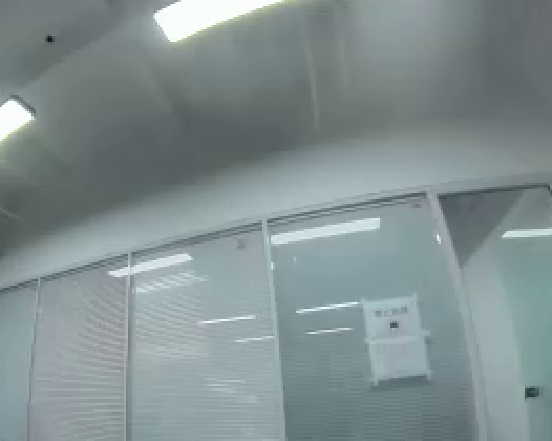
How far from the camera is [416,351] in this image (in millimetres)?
1791

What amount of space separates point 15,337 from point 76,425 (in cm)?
124.5

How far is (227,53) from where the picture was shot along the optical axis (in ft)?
8.690

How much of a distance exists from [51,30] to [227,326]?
2.617 metres

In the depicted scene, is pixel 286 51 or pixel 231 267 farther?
pixel 286 51

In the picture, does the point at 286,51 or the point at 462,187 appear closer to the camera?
the point at 462,187

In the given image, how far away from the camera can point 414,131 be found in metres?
2.577

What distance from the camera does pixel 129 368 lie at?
2001 millimetres

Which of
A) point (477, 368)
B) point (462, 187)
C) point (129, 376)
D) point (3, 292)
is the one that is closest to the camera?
point (477, 368)

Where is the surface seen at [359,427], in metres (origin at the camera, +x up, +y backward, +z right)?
(-1.157, -1.619, 0.545)

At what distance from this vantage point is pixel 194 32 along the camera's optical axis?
171.5cm

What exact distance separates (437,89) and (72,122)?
331.7cm

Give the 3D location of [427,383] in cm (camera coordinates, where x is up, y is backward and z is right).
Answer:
(-89.1, -169.1, 93.1)

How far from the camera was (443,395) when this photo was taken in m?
1.642

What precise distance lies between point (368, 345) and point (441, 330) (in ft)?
1.517

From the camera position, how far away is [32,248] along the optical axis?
9.280ft

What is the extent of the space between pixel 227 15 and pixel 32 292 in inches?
114.67

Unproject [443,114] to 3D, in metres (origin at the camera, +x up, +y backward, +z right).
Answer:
(0.891, -2.610, 1.359)

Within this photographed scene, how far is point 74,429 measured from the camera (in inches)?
71.14

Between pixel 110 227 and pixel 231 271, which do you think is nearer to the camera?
pixel 231 271

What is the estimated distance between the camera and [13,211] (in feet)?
10.537

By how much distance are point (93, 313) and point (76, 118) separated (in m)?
1.940

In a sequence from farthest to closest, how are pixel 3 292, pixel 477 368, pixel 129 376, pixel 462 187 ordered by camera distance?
pixel 3 292
pixel 462 187
pixel 129 376
pixel 477 368
